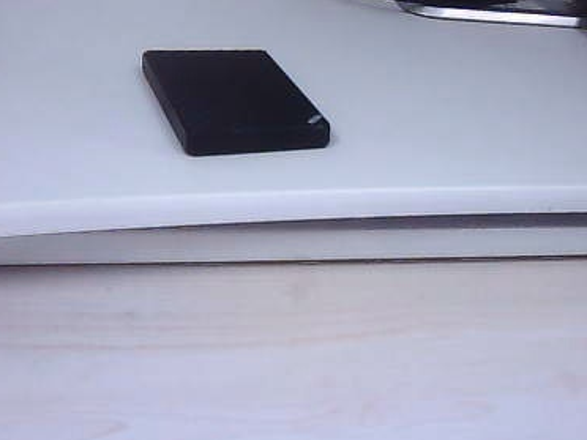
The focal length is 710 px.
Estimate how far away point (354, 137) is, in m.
0.410
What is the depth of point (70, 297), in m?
0.354
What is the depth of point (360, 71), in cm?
49.5
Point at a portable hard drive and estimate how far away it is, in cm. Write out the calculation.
Location: (229, 101)
Endpoints: (160, 103), (311, 103)
Size in pixels = 311 − 160 = 151 px
True size ≈ 8.4 cm
Depth = focal length × true size / size in pixels = 710 × 8.4 / 151 = 39.5 cm
